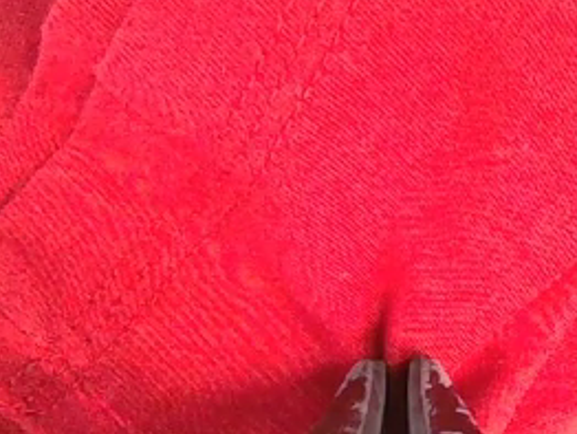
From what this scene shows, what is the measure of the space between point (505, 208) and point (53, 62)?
2.92 inches

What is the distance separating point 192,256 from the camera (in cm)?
13.9

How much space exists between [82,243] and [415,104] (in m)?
0.056

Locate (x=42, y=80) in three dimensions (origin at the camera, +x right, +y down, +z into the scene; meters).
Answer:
(-0.037, -0.021, 0.141)

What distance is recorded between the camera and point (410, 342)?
0.138m

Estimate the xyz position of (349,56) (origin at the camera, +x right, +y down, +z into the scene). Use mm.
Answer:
(10, -25, 136)

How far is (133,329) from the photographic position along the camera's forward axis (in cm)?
13.9

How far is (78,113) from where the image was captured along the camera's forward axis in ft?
0.460

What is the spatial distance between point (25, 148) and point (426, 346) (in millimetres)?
70

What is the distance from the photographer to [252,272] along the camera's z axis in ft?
0.455

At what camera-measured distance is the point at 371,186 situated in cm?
13.8

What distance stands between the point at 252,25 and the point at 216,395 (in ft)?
0.191

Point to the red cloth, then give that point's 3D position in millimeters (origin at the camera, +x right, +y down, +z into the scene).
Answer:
[397, 144], at (18, -12, 138)

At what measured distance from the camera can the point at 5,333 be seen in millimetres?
138

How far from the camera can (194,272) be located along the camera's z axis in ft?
0.455
